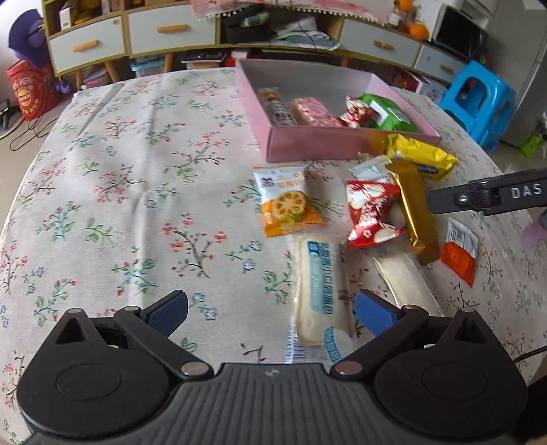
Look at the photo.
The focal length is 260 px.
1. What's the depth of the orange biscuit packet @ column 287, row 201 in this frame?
8.5 inches.
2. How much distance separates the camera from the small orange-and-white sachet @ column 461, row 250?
8.5 inches.
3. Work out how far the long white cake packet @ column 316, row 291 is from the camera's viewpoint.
6.4 inches.
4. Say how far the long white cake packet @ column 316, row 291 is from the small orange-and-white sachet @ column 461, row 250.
6.9 inches.
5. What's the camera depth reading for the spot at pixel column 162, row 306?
4.0 inches.
